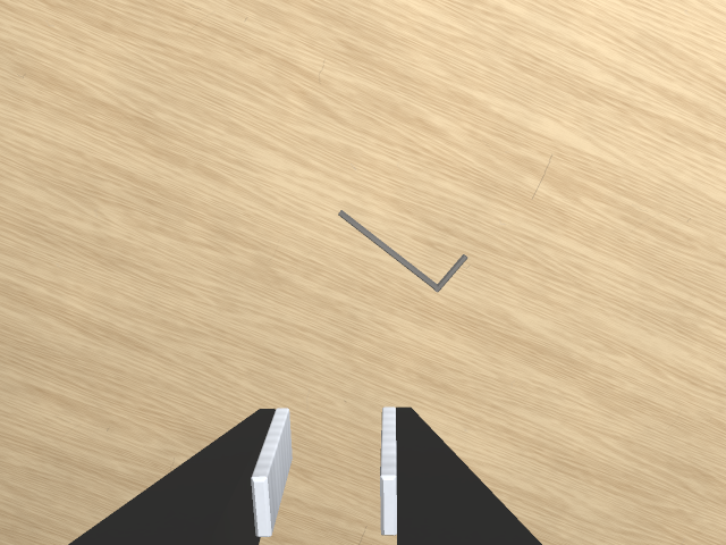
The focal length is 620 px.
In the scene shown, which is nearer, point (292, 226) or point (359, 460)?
point (292, 226)

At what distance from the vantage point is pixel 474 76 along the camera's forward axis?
375mm

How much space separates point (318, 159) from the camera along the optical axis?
0.40 meters

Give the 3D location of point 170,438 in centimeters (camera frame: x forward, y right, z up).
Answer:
(46.4, -14.0, -12.1)

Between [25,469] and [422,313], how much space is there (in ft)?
1.05

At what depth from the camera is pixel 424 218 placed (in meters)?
0.40

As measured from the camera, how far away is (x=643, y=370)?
41.9 centimetres

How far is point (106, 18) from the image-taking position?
1.261 ft

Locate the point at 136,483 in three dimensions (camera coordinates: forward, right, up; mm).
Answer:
(477, -168, -157)

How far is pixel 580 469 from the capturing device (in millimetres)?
445

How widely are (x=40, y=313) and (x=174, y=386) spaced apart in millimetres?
103

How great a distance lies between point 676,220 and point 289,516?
34.6 cm

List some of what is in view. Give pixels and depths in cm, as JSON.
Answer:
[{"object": "hex key", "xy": [402, 259], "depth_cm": 40.8}]

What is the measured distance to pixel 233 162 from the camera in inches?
15.85

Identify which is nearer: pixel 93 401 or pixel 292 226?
pixel 292 226

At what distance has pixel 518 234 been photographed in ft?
1.31

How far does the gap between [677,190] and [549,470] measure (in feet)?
0.71
